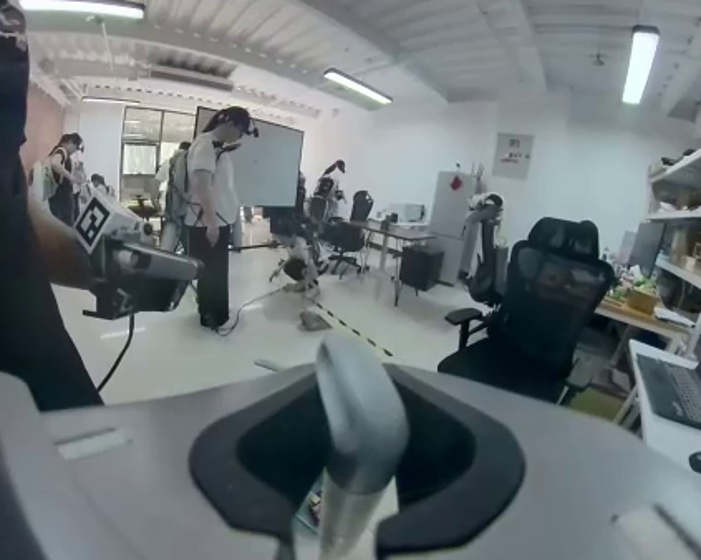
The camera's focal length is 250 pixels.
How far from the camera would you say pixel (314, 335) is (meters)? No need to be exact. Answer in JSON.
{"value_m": 1.98}
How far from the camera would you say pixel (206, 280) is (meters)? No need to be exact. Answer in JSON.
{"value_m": 1.69}
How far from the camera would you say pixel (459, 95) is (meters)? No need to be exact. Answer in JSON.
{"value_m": 2.99}
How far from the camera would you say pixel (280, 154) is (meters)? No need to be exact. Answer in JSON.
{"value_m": 2.48}
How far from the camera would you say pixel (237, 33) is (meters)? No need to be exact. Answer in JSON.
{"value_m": 2.09}
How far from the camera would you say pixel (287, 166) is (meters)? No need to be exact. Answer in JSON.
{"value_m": 2.58}
